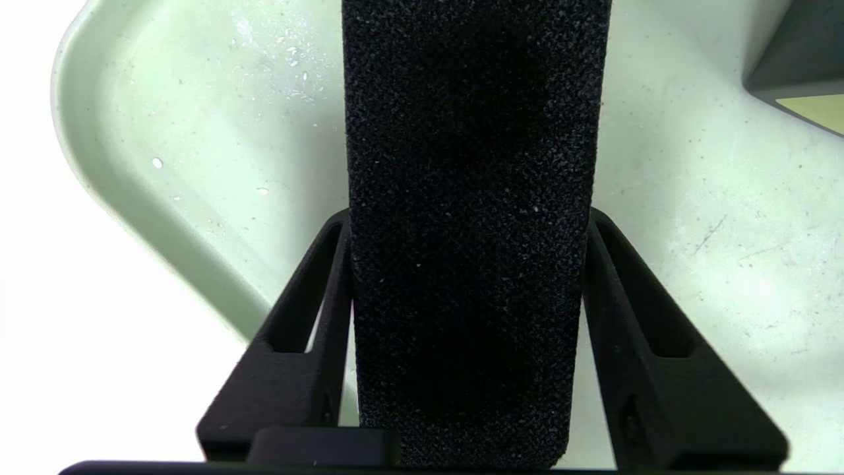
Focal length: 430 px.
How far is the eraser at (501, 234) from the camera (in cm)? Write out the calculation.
Real size ~ 5.2 cm
Edges: (351, 234), (587, 234)
Size in pixels = 587 - 351 = 236 px
Depth = focal length * real size / size in pixels = 430 * 5.2 / 236 = 9.5 cm
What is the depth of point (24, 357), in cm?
15.7
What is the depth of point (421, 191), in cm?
9.2
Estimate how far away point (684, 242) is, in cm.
12.1
